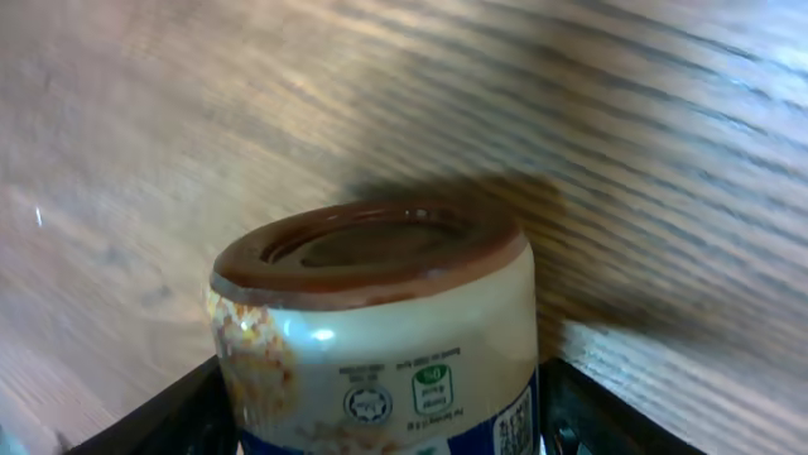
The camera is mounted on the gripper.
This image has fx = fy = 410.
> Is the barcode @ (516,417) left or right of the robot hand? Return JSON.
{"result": "right"}
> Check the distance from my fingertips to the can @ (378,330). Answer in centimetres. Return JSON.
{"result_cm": 3.8}
